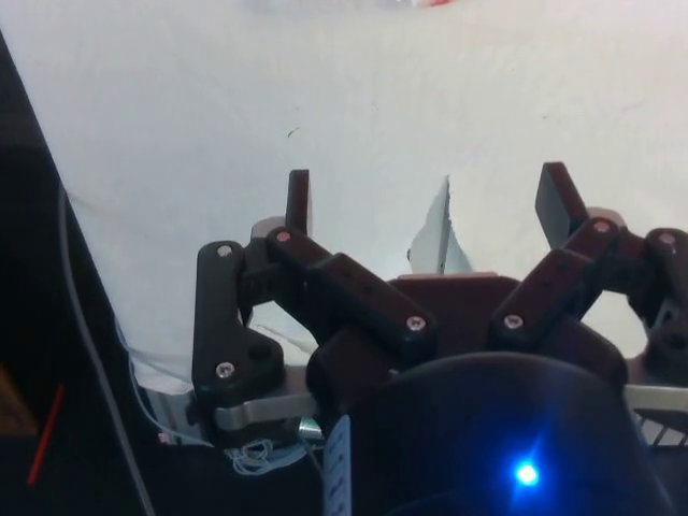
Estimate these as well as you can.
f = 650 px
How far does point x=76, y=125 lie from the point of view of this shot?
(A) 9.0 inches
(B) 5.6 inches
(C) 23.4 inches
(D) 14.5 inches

C

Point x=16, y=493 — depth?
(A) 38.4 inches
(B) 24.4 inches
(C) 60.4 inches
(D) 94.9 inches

A

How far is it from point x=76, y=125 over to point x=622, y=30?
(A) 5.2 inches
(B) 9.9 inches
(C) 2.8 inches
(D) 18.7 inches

D

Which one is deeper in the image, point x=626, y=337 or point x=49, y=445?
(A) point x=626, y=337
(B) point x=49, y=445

B

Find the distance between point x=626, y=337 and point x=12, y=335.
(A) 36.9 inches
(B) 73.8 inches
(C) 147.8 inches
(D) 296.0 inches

A

